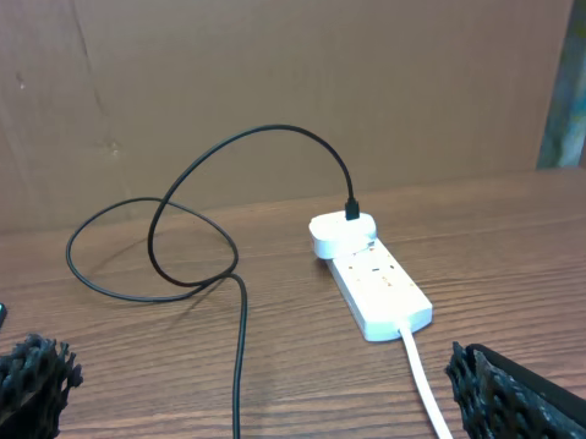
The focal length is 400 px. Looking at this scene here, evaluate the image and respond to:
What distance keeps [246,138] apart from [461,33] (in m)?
0.336

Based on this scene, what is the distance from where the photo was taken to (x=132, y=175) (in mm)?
592

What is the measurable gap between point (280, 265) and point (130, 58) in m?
0.346

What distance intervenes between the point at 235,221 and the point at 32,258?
0.942 feet

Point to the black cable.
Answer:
[240, 354]

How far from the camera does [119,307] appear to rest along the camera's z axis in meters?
0.417

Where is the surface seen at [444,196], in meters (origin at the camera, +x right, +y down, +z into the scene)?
(0.224, -0.035, 0.606)

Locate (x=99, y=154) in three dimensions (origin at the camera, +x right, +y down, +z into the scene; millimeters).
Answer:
(-288, -97, 572)

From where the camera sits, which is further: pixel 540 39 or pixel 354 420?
pixel 540 39

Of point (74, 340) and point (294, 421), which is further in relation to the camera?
point (74, 340)

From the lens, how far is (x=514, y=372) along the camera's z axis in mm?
79

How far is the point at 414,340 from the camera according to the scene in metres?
0.345

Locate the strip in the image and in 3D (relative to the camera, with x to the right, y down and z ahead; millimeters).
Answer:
(373, 280), at (77, 59, 388)

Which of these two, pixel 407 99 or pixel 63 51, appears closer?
pixel 63 51

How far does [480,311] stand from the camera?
374 millimetres

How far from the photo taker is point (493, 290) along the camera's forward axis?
0.400 meters

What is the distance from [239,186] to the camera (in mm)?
623

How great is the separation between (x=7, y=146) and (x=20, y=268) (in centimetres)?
18.6

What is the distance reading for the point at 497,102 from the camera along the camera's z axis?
0.618 metres
